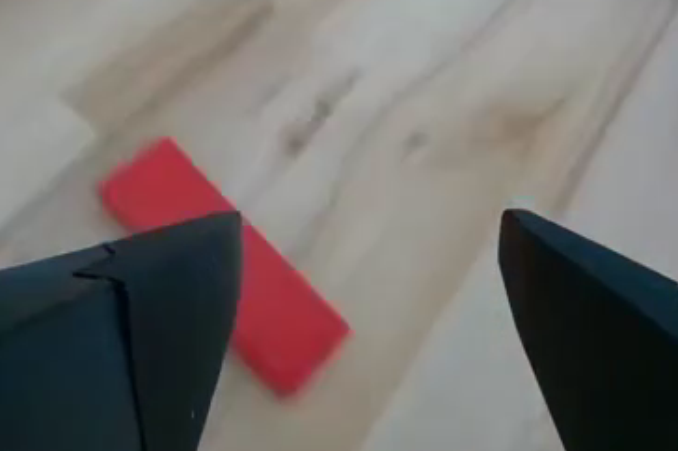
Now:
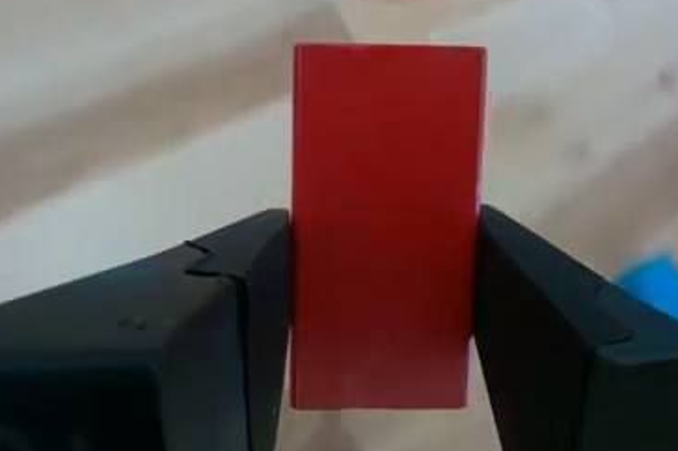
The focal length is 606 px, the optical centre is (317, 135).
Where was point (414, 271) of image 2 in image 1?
moved
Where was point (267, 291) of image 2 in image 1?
on the gripper
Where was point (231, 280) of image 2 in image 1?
on the gripper
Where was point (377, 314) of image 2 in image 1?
out of view
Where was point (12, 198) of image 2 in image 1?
out of view
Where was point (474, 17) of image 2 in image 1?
[410, 373]
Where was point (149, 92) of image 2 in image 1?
out of view
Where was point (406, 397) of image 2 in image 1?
out of view
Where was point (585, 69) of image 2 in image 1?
hidden
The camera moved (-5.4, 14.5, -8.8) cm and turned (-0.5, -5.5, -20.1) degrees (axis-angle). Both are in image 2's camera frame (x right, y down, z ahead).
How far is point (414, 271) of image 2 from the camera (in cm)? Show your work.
Same point in image 1: it moved, so can't triangulate
Depth: about 9.9 cm
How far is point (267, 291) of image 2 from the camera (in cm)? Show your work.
Same point in image 1: it moves with the camera, so can't triangulate
Depth: about 8.0 cm
